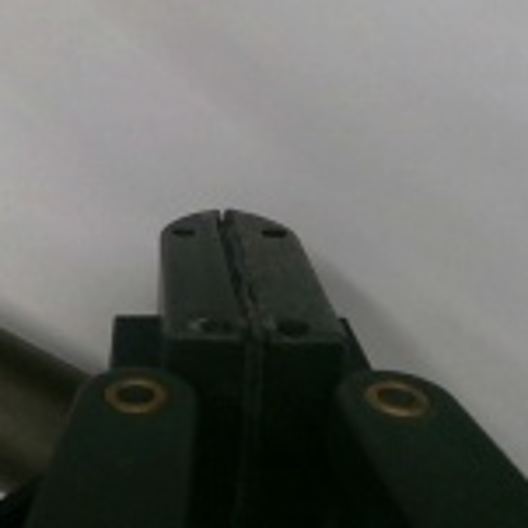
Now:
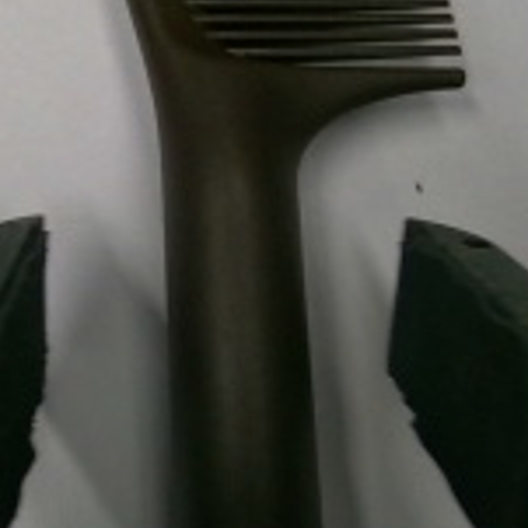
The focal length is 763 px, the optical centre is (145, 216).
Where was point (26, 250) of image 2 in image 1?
on the gripper
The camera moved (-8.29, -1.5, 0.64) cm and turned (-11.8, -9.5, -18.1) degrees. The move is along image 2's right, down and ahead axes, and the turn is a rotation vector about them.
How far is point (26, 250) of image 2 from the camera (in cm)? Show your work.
Same point in image 1: it moves with the camera, so can't triangulate
Estimated depth ≈ 8.6 cm
